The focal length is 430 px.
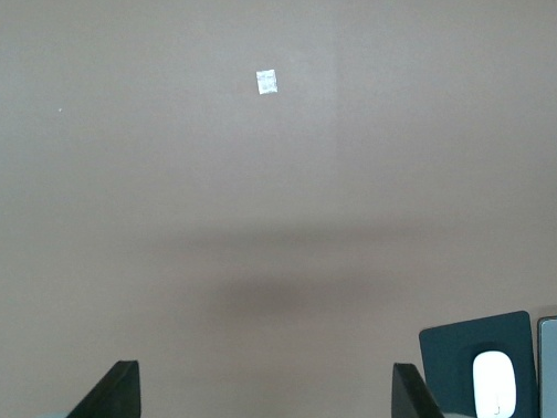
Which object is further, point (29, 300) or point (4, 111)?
point (29, 300)

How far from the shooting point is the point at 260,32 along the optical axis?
1.817 feet

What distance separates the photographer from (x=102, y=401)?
0.406 feet

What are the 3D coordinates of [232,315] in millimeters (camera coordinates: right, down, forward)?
(-66, 154, 620)

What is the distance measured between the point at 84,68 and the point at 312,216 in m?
0.360

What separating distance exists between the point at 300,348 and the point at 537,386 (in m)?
0.358

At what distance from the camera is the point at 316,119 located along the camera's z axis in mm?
570

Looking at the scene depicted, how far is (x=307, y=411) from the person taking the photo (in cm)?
64.0

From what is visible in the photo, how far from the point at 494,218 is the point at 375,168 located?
182 millimetres

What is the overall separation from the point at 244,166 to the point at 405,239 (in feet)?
0.800

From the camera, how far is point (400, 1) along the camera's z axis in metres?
0.539

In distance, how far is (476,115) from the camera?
0.560 meters

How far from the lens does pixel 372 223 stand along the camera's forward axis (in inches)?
23.23

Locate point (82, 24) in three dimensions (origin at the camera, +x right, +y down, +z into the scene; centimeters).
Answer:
(-25.4, -23.8, 56.1)

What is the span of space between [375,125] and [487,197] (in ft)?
0.609

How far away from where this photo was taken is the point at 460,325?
60.6 cm

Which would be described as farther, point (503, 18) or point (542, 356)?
point (542, 356)

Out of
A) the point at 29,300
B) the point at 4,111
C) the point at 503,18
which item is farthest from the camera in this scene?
the point at 29,300

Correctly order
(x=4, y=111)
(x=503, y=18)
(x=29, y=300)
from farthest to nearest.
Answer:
(x=29, y=300), (x=4, y=111), (x=503, y=18)

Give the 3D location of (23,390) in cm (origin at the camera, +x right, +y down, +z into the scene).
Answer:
(-38.3, 27.4, 65.2)

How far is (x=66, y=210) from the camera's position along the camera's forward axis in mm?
604

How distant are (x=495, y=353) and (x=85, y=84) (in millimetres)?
680

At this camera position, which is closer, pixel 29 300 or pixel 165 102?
pixel 165 102
